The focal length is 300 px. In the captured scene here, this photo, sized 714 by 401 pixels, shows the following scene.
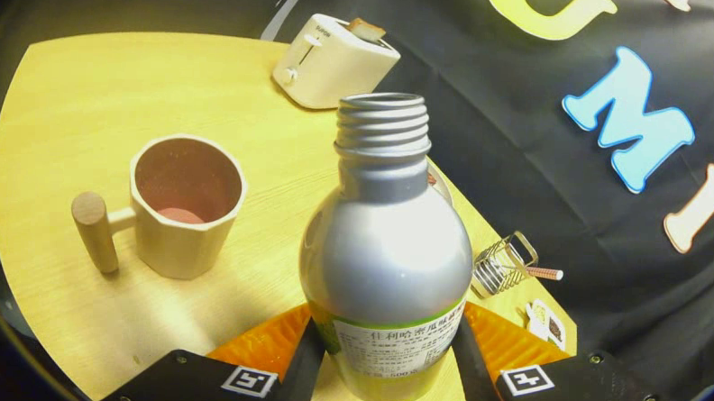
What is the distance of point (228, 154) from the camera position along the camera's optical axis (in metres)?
0.194

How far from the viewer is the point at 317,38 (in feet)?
1.373

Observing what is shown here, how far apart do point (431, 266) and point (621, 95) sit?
76.9 centimetres

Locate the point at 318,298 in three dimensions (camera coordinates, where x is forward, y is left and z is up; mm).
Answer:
(94, 13, -38)

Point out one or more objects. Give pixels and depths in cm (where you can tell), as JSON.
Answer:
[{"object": "bottle", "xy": [386, 248], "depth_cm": 8.2}, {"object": "pale wooden table", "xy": [75, 122]}, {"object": "cup", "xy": [183, 207], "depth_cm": 24.9}]

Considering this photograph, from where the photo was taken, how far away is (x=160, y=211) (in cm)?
23.1

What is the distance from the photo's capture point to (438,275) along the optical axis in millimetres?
83

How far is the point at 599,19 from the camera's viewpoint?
0.401 meters

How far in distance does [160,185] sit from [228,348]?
18.5 centimetres

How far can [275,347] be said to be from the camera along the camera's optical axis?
9.9 cm

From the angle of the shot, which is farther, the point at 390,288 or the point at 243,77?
the point at 243,77

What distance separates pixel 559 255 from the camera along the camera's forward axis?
2.116 ft

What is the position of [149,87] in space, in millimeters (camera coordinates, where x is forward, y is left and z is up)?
(337, 326, 189)

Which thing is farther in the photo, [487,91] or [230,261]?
[487,91]

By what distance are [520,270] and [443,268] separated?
37.7cm

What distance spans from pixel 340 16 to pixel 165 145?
34.41 inches

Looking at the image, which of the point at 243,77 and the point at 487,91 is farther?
the point at 487,91

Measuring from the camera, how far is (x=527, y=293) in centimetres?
48.5
